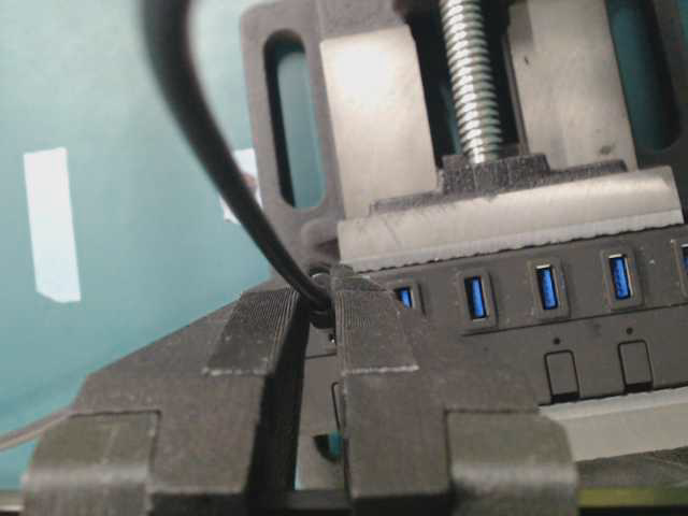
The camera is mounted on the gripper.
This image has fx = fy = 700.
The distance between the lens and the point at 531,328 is 20 centimeters.
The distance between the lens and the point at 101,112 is 28 centimeters.
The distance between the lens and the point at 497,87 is 25 centimeters.
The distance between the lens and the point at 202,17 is 28 centimeters.
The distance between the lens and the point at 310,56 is 27 centimeters.
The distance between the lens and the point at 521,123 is 24 centimeters.
